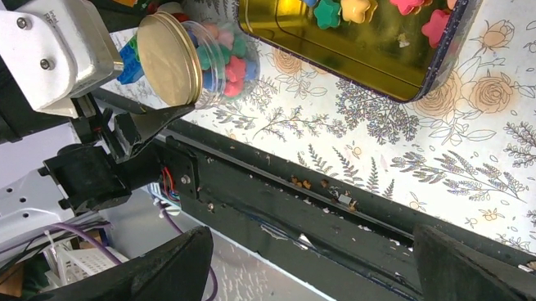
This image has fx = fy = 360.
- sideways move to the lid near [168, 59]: Left 13 cm
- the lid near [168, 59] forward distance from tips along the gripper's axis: 21 cm
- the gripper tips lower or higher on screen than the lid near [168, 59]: Lower
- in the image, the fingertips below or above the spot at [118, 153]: Below
